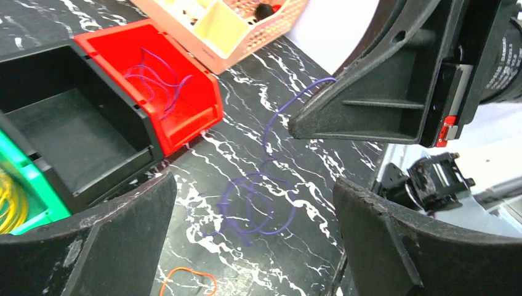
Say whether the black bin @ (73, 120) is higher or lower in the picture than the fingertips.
The black bin @ (73, 120) is higher in the picture.

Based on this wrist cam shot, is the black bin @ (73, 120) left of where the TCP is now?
Yep.

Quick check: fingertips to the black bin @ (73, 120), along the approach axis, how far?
Roughly 6.8 inches ahead of the tips.

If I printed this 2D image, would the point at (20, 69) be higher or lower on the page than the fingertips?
The point at (20, 69) is higher in the 2D image.

